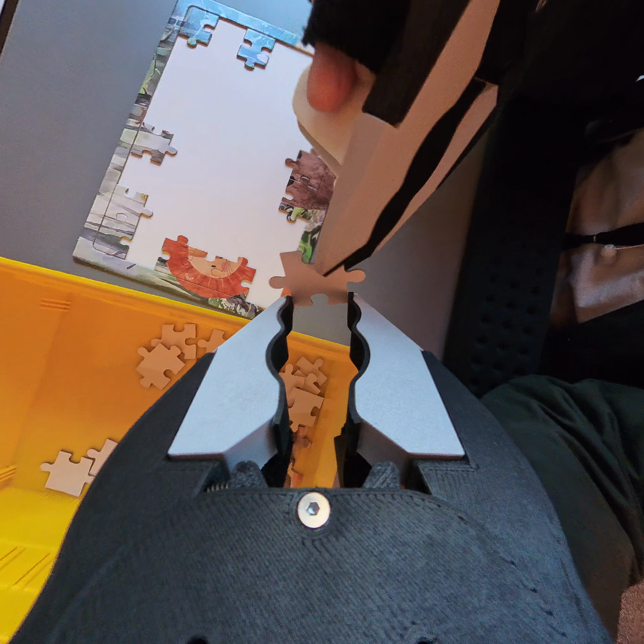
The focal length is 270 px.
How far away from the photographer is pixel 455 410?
0.07 m

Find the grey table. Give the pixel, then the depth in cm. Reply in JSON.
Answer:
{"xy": [42, 139], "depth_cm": 26.2}

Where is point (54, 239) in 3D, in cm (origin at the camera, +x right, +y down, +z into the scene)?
(-25.6, -7.9, 25.9)

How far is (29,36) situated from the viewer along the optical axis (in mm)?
265

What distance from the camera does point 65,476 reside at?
247 mm

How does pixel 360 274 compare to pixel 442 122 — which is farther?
pixel 360 274

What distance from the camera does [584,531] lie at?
16.9 centimetres

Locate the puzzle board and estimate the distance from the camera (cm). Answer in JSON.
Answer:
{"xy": [216, 139], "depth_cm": 27.7}

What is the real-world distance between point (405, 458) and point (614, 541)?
8.65 inches

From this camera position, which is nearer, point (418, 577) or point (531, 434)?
point (418, 577)

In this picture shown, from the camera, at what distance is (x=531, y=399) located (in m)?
0.23

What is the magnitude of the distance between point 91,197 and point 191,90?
0.486 ft

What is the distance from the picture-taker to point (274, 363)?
10.0 centimetres

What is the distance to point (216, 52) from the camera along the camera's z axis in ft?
0.92

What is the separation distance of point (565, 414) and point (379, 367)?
0.22m

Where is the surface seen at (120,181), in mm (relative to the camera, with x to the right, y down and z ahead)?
(-199, -139, 267)

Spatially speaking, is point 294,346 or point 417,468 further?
point 294,346

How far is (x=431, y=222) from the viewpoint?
11.66 inches

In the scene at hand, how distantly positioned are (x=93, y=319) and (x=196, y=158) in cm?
18.8
